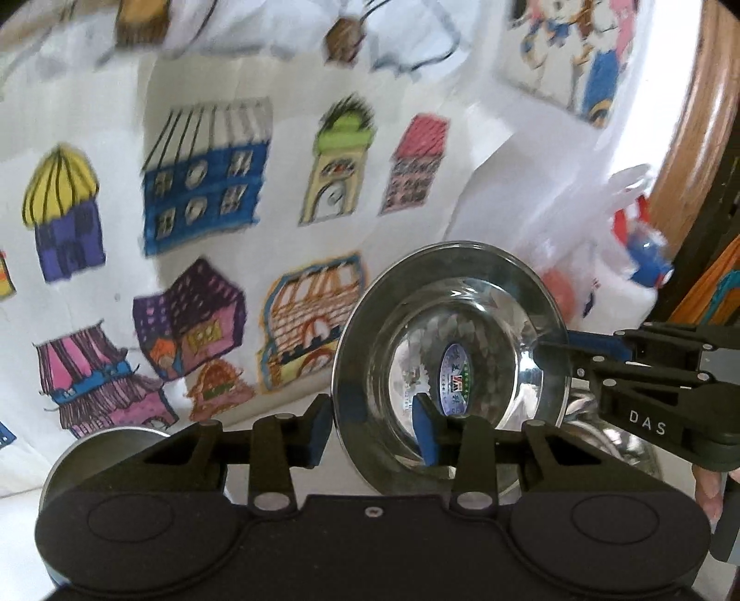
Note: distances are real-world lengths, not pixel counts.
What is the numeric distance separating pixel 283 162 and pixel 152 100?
6.6cm

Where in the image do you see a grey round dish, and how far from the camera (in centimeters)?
[111,444], 15.0 centimeters

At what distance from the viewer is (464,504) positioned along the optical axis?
0.191 feet

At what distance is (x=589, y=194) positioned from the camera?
330 mm

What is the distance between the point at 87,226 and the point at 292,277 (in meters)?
0.112

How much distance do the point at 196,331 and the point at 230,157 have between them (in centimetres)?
9.1

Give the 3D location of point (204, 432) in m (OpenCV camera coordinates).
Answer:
(-0.047, 0.032, 0.085)

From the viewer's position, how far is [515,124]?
8.11 inches

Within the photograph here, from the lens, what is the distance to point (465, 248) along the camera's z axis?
0.170 meters

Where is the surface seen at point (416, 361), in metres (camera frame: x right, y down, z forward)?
(0.023, 0.023, 0.184)

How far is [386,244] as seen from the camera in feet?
0.706

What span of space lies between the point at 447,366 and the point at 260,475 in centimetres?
14.0

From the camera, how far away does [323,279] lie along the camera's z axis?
0.201 m

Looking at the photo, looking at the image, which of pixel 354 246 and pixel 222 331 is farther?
pixel 354 246

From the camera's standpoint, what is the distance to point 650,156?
0.315 meters

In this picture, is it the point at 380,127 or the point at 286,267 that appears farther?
the point at 286,267

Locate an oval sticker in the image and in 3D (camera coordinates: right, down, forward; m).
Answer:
[456, 375], at (0.047, 0.032, 0.192)

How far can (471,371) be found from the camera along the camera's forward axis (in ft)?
0.632

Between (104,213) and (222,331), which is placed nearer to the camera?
(104,213)
